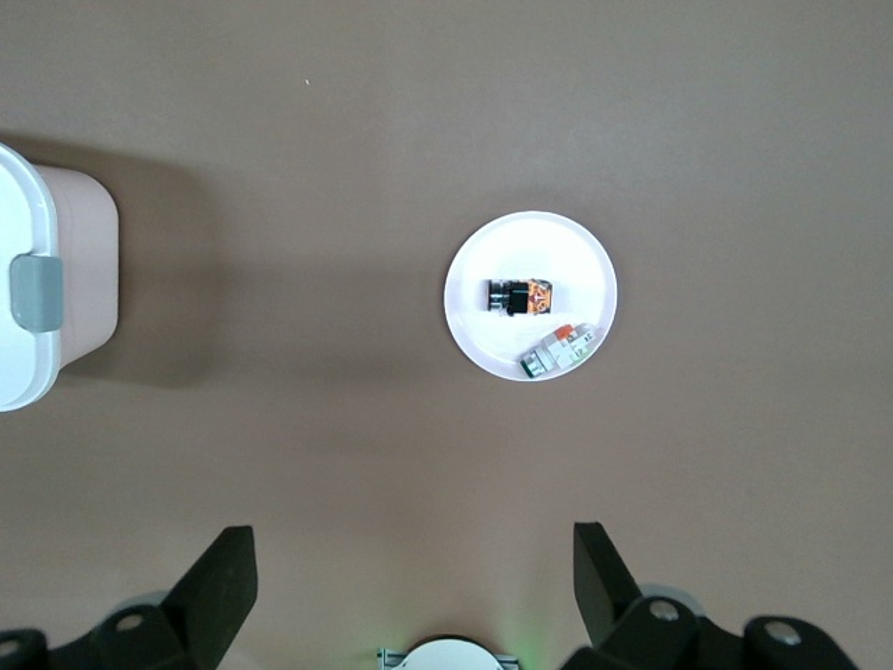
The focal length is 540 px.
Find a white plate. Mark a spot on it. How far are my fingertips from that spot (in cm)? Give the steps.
Where the fingertips would meet: at (414, 533), depth ≈ 16.4 cm
White plate: at (525, 244), depth ≈ 57.7 cm
Ahead = object depth - fingertip depth = 57.7 - 16.4 = 41.3 cm
Right of the fingertips ≈ 9.1 cm
Down from the fingertips ≈ -15.8 cm
Distance = √(ahead² + right² + down²) = √(41.3² + 9.1² + (-15.8)²) = 45.1 cm
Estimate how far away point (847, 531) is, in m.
0.651
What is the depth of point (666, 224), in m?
0.569
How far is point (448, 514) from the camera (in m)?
0.663
